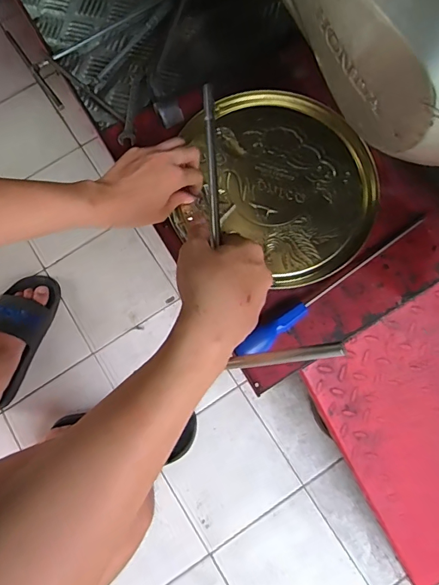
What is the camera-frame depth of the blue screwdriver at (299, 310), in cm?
50.4
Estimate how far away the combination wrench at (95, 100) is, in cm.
58.1
